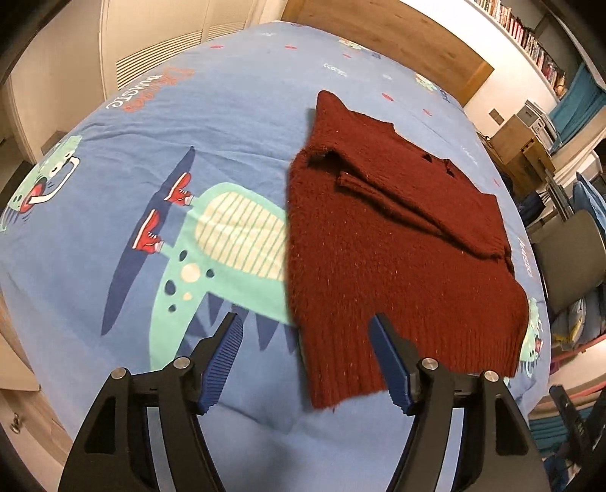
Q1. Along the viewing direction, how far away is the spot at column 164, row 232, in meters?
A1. 0.178 meters.

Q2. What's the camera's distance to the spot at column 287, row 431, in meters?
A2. 0.143 meters.

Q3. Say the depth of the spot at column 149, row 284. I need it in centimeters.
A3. 15.8 centimeters.

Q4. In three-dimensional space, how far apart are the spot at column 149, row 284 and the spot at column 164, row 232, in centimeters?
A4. 4.9 centimeters.

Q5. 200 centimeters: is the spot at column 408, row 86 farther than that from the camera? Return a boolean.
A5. False

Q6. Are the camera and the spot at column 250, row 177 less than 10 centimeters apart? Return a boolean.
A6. False

